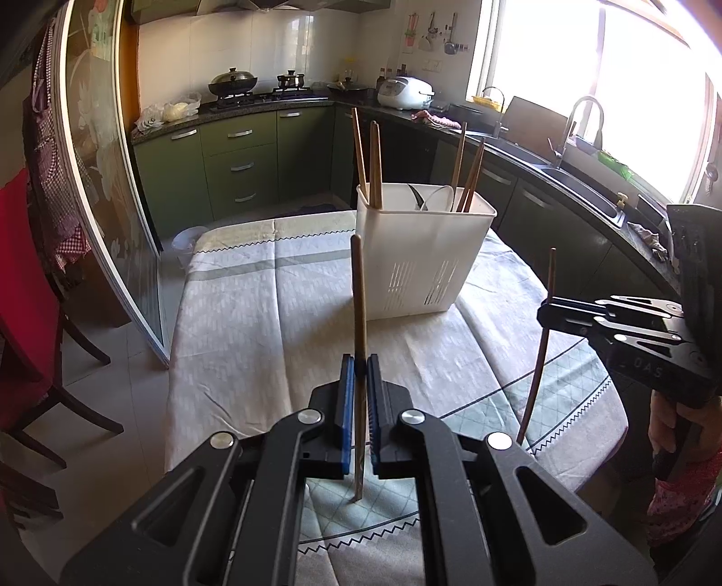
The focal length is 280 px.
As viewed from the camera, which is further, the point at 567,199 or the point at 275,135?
the point at 275,135

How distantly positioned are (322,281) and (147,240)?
1.462 m

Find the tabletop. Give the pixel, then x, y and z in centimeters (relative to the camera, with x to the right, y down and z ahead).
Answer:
(253, 315), at (-13.4, 2.6, 33.7)

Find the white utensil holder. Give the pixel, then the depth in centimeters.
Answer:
(424, 266), 29.4 centimeters

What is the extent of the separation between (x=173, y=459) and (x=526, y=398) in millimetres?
403

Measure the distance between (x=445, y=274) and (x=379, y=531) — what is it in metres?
0.280

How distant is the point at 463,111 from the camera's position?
121.3 cm

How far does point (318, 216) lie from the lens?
0.518 metres

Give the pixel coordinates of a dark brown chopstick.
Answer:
(359,307)

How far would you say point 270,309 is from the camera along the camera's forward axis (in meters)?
0.347

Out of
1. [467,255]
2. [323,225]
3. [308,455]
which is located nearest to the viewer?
[308,455]

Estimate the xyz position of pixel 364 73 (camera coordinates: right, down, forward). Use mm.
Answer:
(49, -1738, 1665)

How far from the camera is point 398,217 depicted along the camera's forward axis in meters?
0.239

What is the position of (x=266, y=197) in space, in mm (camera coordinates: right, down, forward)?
(-622, -661, 1715)

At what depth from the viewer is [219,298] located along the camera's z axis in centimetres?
35.2

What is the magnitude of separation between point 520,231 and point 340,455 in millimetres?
1037

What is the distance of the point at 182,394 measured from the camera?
9.78 inches

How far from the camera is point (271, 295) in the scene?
0.365 m

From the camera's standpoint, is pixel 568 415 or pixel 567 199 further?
pixel 567 199

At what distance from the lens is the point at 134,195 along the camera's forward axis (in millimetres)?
1048
